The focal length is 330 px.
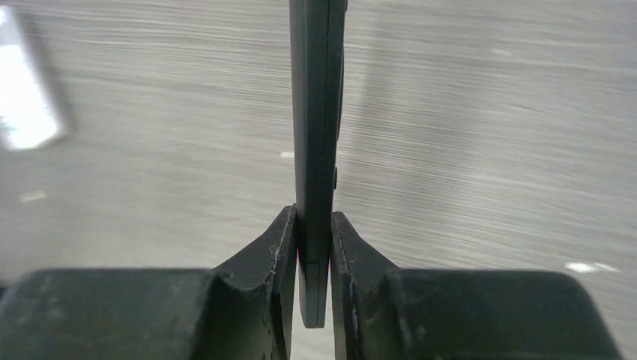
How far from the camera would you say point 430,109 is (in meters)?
0.240

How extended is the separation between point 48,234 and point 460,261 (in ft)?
1.272

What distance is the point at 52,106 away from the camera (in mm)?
303

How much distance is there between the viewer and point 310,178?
0.097m

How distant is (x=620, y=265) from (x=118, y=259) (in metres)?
0.411

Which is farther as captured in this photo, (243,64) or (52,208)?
(52,208)

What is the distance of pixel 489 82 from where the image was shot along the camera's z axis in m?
0.231

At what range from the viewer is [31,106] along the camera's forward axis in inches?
11.35

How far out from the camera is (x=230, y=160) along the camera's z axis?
27.6 cm

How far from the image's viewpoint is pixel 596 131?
220mm

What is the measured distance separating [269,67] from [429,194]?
162 mm

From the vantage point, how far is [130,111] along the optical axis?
292mm

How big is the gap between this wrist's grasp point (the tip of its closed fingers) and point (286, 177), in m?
0.122

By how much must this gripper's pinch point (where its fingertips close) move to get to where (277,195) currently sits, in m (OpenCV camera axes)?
(-0.032, -0.005, 0.121)

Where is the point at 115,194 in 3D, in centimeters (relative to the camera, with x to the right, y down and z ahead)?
(-19.3, 1.3, 30.3)

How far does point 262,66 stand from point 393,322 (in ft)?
0.849

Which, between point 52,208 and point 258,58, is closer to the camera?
point 258,58

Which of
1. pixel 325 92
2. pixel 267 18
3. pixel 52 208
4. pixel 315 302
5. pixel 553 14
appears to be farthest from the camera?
pixel 52 208

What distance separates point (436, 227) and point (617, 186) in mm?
122

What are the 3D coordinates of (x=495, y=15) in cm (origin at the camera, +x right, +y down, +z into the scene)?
(12.3, -11.7, 22.6)

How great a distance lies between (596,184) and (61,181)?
0.454 m

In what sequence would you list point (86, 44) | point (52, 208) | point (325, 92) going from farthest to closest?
1. point (52, 208)
2. point (86, 44)
3. point (325, 92)

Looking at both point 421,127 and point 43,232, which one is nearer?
point 421,127

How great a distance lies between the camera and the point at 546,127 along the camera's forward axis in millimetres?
226

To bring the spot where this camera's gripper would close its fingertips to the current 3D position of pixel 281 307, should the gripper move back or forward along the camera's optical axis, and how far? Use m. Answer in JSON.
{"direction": "back", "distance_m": 0.075}

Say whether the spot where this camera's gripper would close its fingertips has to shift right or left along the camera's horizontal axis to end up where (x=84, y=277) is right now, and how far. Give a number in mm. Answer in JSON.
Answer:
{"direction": "left", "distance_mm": 22}

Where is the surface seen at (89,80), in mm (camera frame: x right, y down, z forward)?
(-214, -93, 298)
